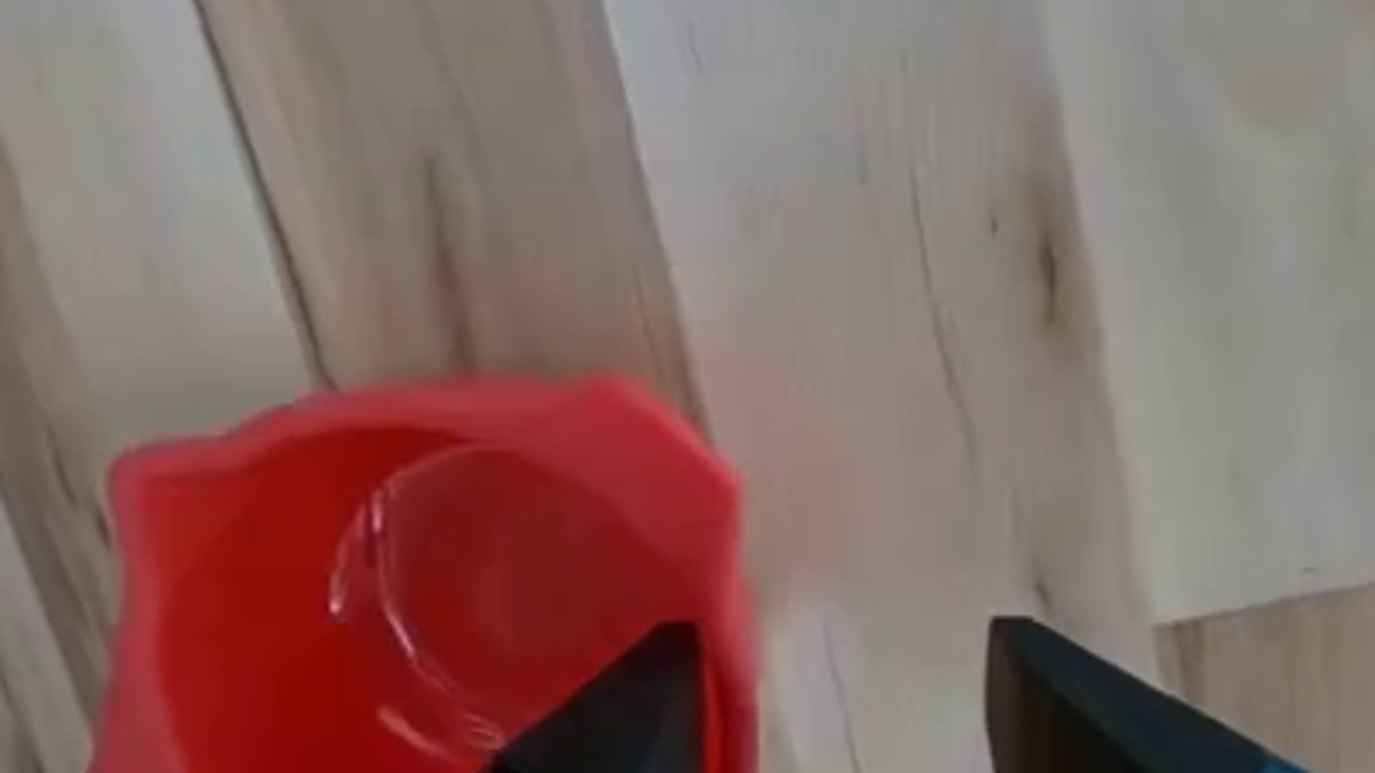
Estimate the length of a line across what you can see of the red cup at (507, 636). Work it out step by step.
Real size ~ 6.1 cm
Opposite edges: (117, 643), (750, 632)
Size in the image = sqrt((750 - 117)**2 + (643 - 632)**2) = 633 px
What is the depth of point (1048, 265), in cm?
12.0
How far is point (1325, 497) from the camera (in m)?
0.123
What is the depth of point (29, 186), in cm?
12.8
